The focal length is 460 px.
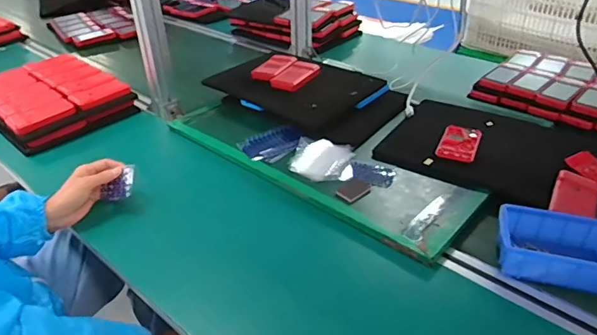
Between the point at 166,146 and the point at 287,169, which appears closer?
the point at 287,169

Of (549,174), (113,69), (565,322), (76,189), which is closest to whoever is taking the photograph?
(565,322)

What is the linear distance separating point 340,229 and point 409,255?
11.1cm

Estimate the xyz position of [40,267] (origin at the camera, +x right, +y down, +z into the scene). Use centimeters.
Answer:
(-43.0, 16.8, 75.2)

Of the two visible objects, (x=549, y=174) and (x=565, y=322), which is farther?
(x=549, y=174)

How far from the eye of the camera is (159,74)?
3.122ft

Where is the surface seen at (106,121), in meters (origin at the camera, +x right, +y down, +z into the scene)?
(-0.427, -0.102, 1.006)

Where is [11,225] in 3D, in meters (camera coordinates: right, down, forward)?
(-0.411, 0.084, 0.646)

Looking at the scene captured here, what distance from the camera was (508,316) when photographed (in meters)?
0.544

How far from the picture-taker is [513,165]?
0.798 metres

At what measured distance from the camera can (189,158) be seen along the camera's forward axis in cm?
93.6

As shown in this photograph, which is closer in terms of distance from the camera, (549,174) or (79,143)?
(549,174)

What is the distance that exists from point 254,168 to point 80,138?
1.411ft

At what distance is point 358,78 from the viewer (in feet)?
3.350

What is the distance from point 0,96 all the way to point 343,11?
0.979 metres

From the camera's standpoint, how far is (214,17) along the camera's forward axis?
153.3 cm

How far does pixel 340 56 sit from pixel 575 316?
1.033m

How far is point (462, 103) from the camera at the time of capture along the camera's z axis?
1005 mm

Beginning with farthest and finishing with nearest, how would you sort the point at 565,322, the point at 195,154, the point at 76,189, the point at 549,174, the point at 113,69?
the point at 113,69 > the point at 195,154 > the point at 549,174 > the point at 76,189 > the point at 565,322

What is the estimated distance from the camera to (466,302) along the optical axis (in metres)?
0.567

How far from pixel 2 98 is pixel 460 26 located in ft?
6.731

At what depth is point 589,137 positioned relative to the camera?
0.901 meters

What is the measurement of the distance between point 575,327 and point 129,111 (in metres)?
0.930
